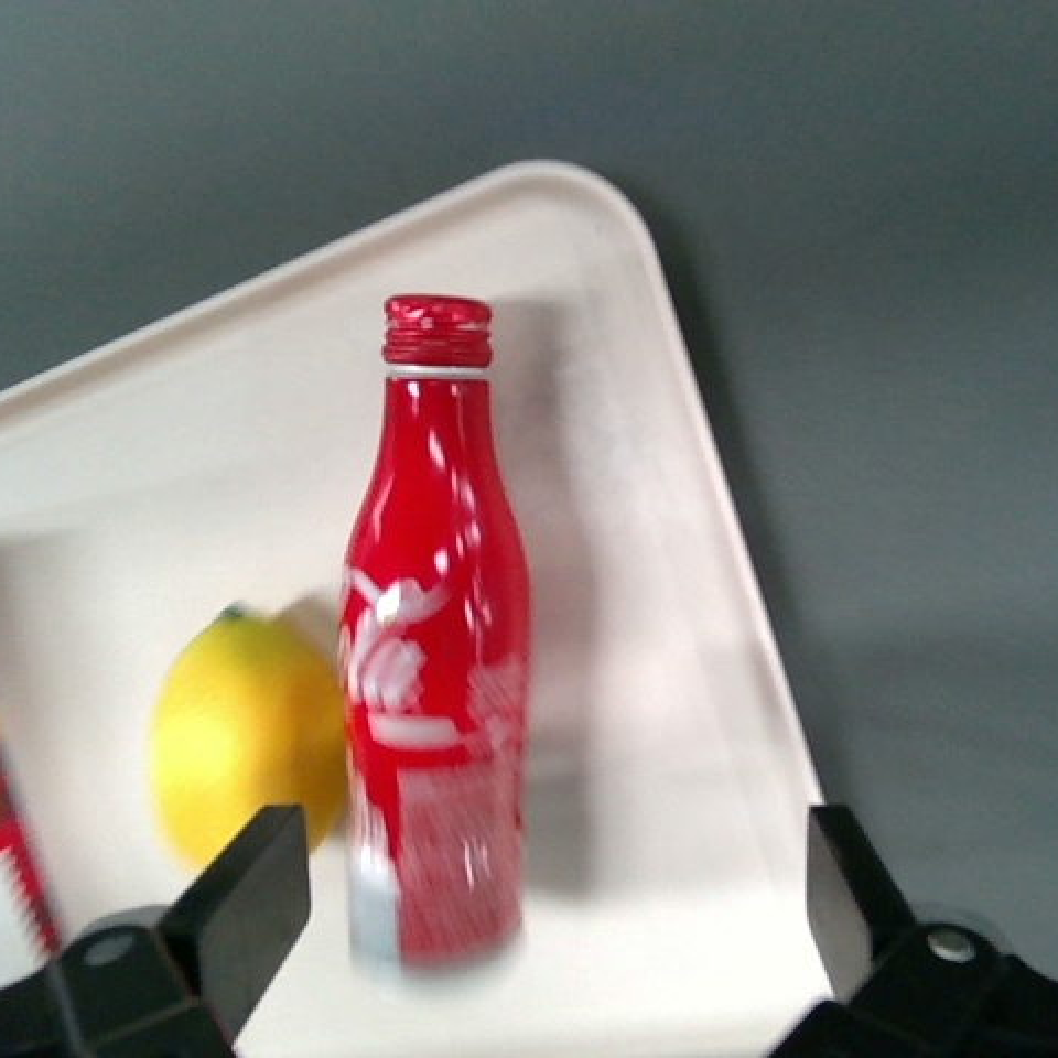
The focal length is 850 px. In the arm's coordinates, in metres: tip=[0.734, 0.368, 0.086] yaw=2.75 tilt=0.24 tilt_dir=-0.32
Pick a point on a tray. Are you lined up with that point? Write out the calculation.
Tray: at (646, 640)
Where the gripper would land: (652, 658)
Offset right in the image: about -0.002 m
Offset up in the image: about 0.006 m
Image right, in the arm's axes = (cos(yaw), sin(yaw)) = (cos(2.75), sin(2.75)) = (-0.924, 0.382)
Image up, in the arm's axes = (-sin(yaw), cos(yaw)) = (-0.382, -0.924)
Move = offset right * image right + offset up * image up = -0.002 * (-0.924, 0.382) + 0.006 * (-0.382, -0.924) = (0.000, -0.006) m
Target = tip + move = (0.734, 0.368) + (0.000, -0.006) = (0.734, 0.362) m
Distance to move = sqrt(0.000^2 + (-0.006)^2) = 0.006 m
Lined up (within 0.02 m)? 0.006 < 0.02, so yes
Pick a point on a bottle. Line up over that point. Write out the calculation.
Bottle: at (433, 706)
Where the gripper would land: (652, 658)
Offset right in the image: about -0.047 m
Offset up in the image: about 0.001 m
Image right, in the arm's axes = (cos(yaw), sin(yaw)) = (cos(2.75), sin(2.75)) = (-0.924, 0.382)
Image up, in the arm's axes = (-sin(yaw), cos(yaw)) = (-0.382, -0.924)
Move = offset right * image right + offset up * image up = -0.047 * (-0.924, 0.382) + 0.001 * (-0.382, -0.924) = (0.043, -0.019) m
Target = tip + move = (0.734, 0.368) + (0.043, -0.019) = (0.777, 0.349) m
Distance to move = sqrt(0.043^2 + (-0.019)^2) = 0.047 m
Lined up before moving (within 0.02 m)? 0.047 >= 0.02, so no
